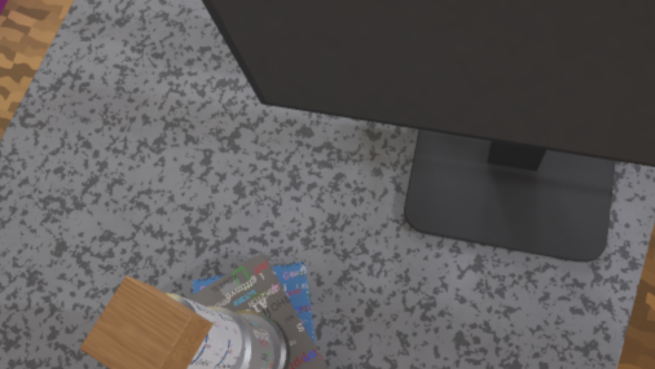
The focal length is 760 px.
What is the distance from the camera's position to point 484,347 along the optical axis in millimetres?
808

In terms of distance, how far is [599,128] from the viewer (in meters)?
0.656

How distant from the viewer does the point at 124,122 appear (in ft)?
3.057

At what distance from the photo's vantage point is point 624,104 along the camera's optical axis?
0.596 m

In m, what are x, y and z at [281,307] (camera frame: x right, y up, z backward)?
(-0.048, -0.129, -0.814)

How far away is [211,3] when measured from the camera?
0.581 m

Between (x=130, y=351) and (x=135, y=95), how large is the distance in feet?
1.697

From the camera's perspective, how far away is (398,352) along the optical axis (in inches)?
32.22

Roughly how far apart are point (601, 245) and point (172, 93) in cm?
52.8

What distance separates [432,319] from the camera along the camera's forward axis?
2.700ft

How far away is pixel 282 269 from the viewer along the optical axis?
844 mm

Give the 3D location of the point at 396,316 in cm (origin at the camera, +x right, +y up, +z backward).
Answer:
(7.5, -14.2, -82.8)

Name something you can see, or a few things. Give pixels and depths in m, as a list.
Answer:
- monitor [555,66]: 0.558 m
